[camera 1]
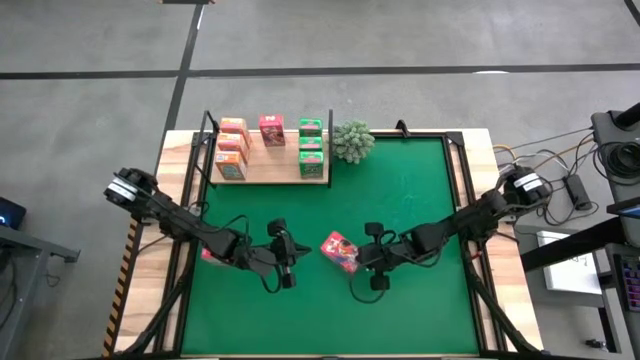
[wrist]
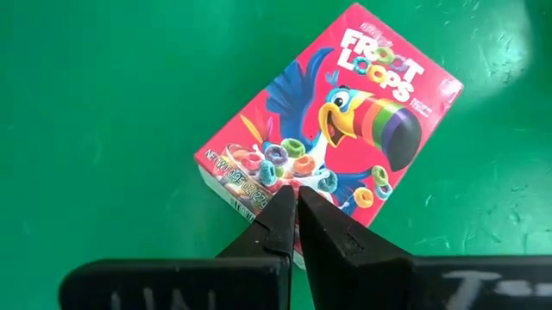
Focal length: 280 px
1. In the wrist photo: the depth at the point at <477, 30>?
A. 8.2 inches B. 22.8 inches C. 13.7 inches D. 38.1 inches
A.
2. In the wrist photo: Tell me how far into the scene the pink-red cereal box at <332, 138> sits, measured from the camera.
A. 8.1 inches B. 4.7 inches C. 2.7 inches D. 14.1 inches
B.
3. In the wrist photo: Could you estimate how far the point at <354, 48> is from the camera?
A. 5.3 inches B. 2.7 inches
A.
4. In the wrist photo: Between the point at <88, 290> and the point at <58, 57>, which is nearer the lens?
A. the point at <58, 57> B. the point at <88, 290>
B.
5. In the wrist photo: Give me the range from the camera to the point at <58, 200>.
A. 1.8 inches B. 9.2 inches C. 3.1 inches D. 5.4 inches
D.
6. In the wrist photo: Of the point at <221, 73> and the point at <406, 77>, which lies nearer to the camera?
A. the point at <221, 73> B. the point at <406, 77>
B.
